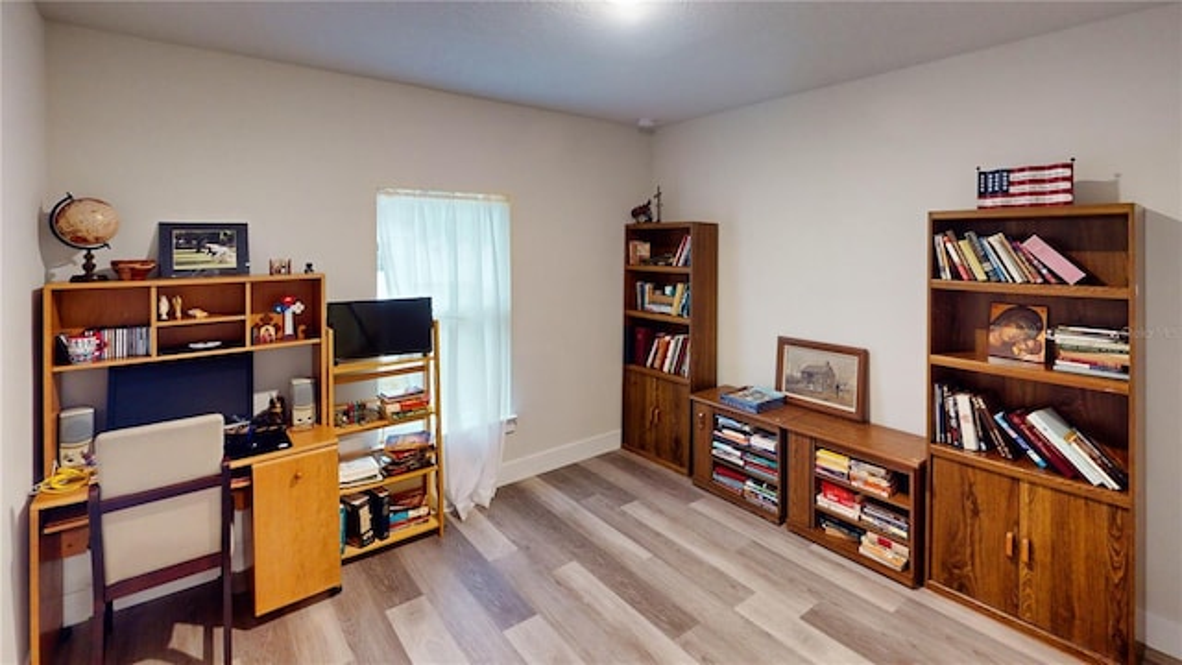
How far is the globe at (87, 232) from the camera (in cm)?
228.9
